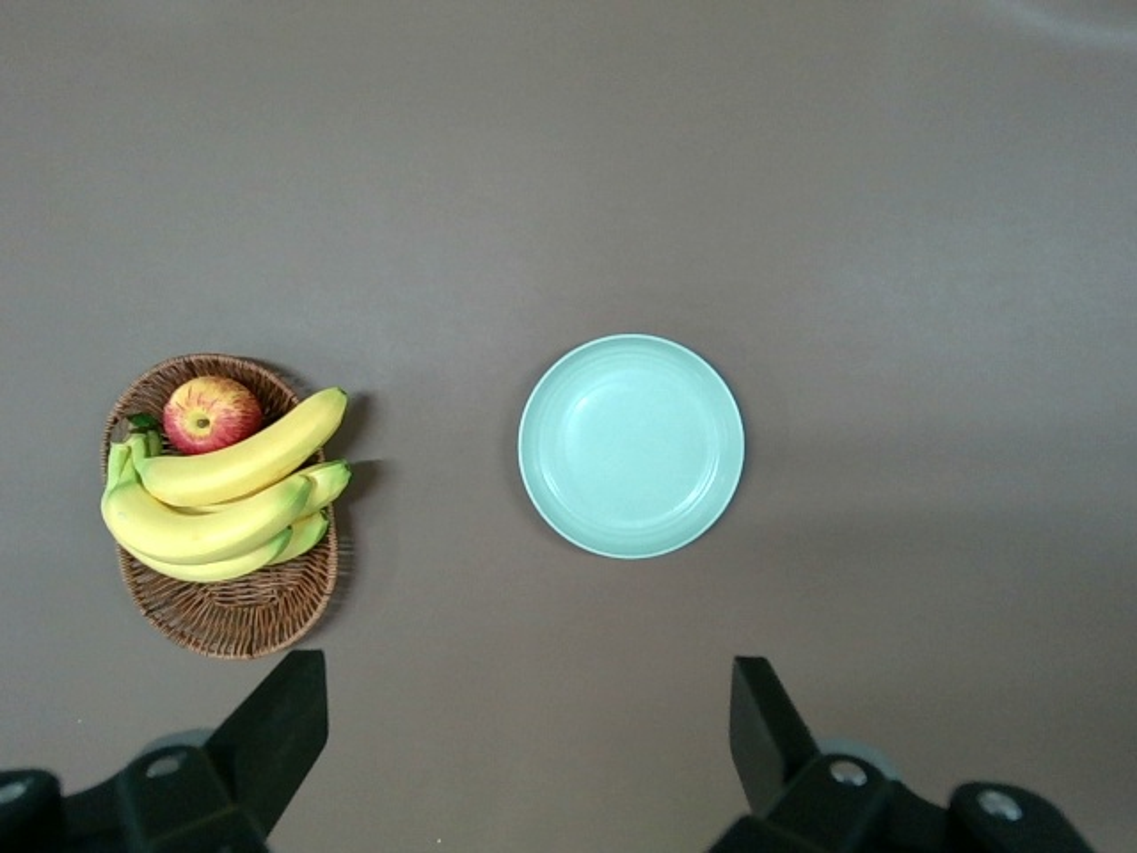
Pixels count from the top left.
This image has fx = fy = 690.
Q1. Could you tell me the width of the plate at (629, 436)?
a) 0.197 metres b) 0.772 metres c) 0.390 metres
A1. a) 0.197 metres

